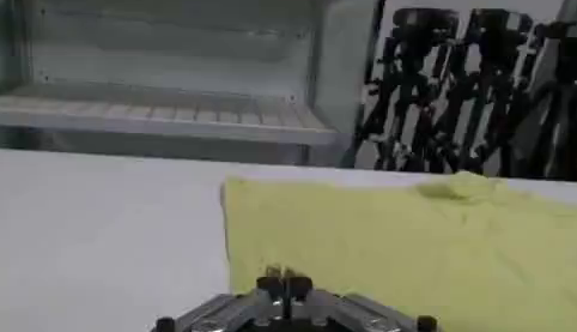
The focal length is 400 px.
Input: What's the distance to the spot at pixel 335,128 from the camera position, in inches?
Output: ~41.2 in
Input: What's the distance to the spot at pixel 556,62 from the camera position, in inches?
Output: ~52.7 in
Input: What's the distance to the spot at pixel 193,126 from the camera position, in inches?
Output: ~38.0 in
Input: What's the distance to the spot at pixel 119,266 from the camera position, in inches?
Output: ~12.0 in
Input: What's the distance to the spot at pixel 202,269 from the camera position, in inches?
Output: ~12.5 in
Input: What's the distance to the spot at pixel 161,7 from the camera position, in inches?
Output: ~47.6 in
